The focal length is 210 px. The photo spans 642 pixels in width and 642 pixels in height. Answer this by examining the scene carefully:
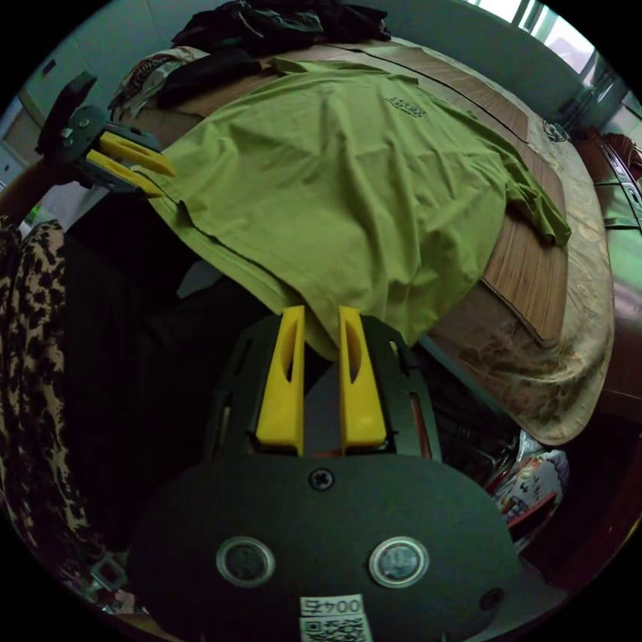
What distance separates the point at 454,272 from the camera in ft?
0.84

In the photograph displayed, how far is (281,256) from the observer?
0.807ft

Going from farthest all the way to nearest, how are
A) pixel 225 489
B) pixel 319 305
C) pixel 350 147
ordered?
1. pixel 350 147
2. pixel 319 305
3. pixel 225 489

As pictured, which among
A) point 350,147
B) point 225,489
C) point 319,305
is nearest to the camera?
point 225,489

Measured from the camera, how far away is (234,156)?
11.13 inches

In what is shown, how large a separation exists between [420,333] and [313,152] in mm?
318

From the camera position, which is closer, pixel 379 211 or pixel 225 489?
pixel 225 489

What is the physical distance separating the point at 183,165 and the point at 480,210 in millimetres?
496

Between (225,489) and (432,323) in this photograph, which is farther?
(432,323)

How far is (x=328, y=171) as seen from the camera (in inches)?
10.35

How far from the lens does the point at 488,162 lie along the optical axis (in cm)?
25.1

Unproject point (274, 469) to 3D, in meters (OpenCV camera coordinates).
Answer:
(-0.012, 0.039, 0.047)

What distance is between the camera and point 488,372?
0.30m

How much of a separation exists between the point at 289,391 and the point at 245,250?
0.717 feet

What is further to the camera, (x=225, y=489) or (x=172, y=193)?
(x=172, y=193)

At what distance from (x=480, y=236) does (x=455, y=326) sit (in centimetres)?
15.1

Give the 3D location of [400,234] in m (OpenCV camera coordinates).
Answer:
(0.103, -0.113, 0.252)

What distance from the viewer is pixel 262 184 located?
0.880ft

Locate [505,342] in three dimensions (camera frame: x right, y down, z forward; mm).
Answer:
(306, 36, 269)

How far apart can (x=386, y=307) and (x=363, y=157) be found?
0.23 m

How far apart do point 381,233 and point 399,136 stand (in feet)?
0.70

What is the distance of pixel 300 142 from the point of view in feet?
0.89

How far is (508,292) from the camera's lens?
0.822 ft
